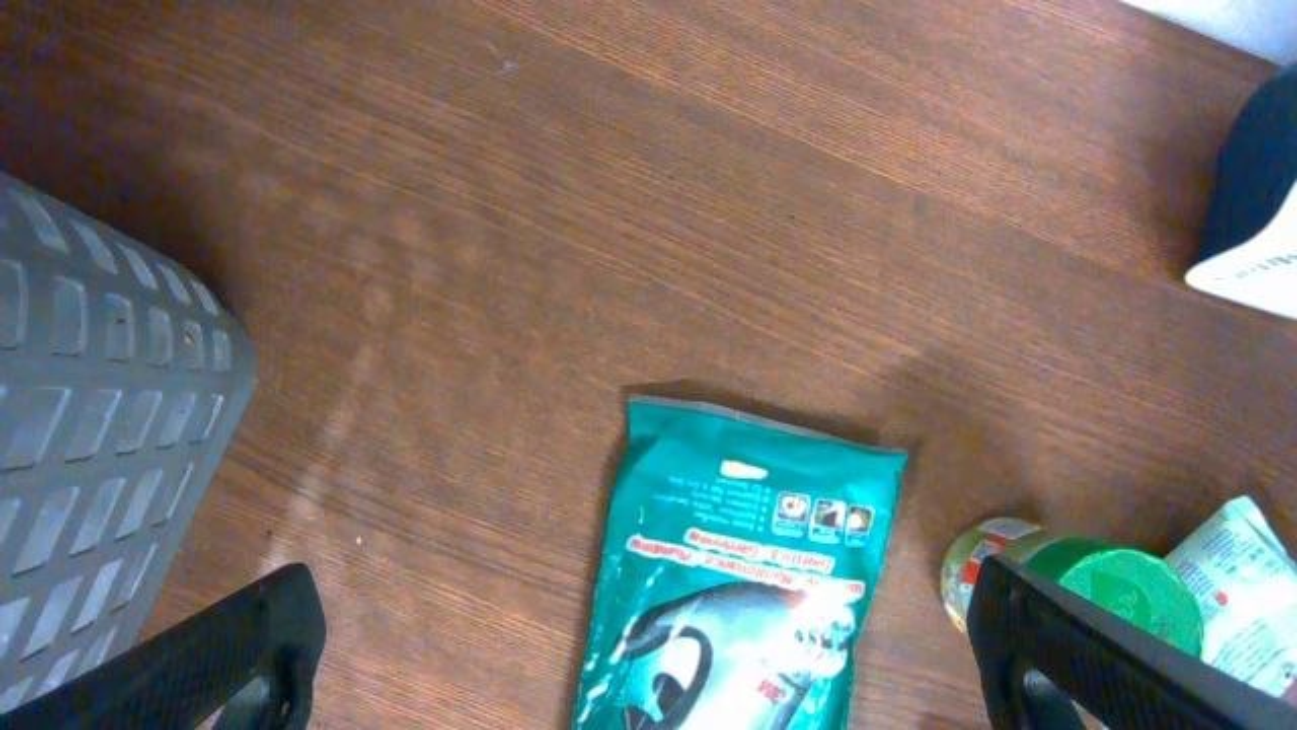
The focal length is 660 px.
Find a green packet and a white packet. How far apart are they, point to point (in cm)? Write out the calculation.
Green packet: pixel (754, 499), depth ≈ 31.2 cm
White packet: pixel (1237, 568), depth ≈ 31.7 cm
Difference across the image ≈ 23.9 cm
Depth difference = 31.7 − 31.2 = 0.5 cm
Distance = √(difference across the image² + depth difference²) = √(23.9² + 0.5²) = 23.9 cm
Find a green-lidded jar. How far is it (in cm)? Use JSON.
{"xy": [1123, 578], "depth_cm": 25.7}
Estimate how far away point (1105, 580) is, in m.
0.257
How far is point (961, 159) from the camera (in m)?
0.358
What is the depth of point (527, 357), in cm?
33.7
